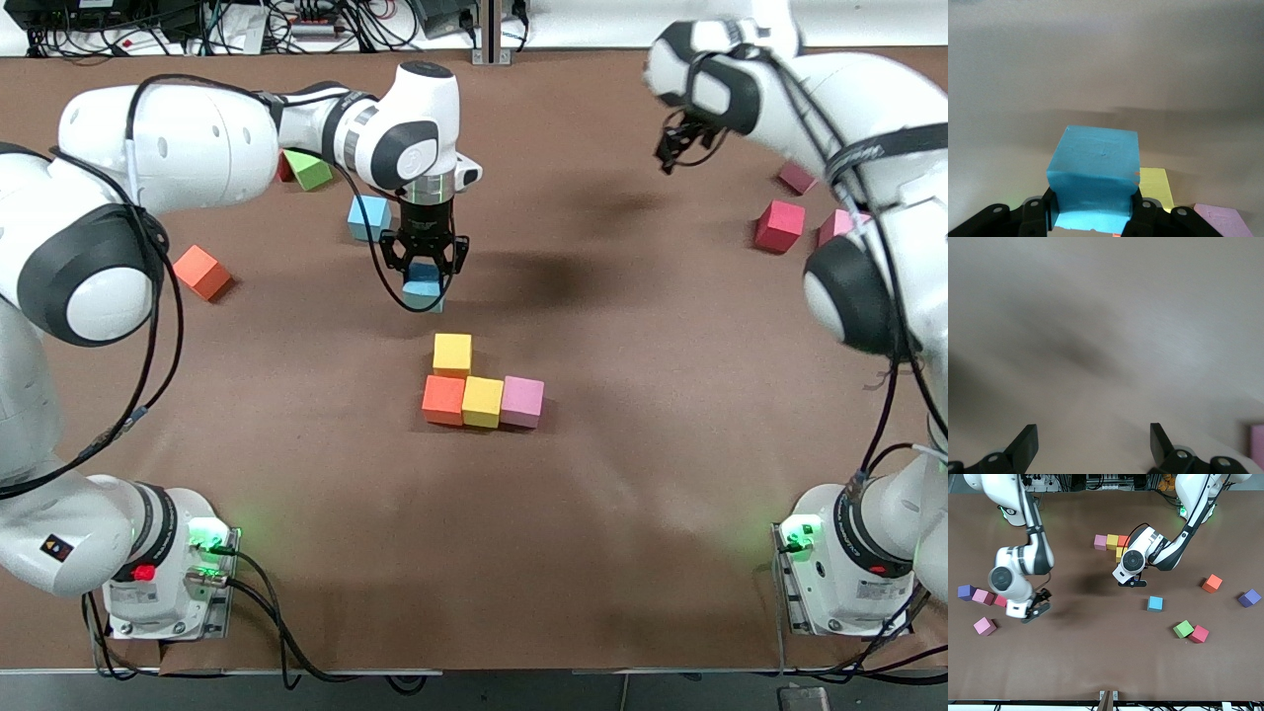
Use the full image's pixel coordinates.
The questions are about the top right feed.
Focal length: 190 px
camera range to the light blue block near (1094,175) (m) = 0.12
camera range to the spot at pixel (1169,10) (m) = 0.16
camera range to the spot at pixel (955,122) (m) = 0.25
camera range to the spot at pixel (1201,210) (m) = 0.29
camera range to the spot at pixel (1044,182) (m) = 0.30
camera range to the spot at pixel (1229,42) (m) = 0.17
